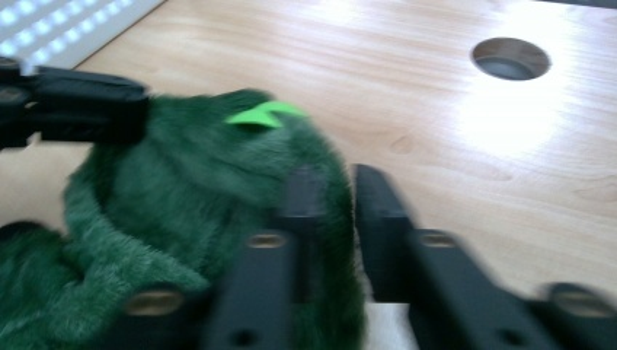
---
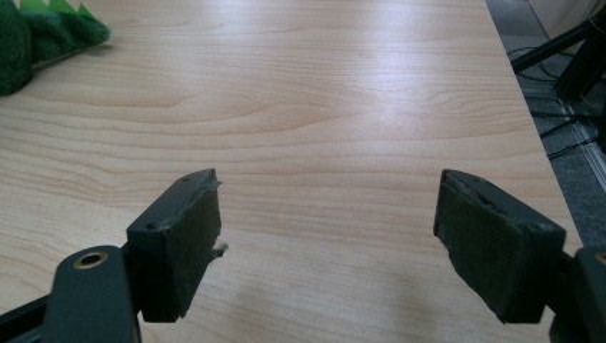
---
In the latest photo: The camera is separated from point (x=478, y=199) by 77mm.
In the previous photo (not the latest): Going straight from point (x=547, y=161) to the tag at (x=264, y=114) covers 158mm.
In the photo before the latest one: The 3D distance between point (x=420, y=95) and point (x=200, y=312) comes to 194mm.
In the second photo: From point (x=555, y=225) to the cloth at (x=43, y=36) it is 300mm.
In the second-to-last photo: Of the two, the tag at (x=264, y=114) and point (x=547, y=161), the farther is point (x=547, y=161).
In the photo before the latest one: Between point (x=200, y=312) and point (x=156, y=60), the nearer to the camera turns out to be point (x=200, y=312).
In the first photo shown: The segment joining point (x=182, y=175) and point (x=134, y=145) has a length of 32mm.
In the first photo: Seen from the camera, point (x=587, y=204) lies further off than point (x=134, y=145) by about 29mm.
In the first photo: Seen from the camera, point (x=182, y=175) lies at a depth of 108mm.
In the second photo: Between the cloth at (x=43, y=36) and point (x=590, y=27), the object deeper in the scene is point (x=590, y=27).
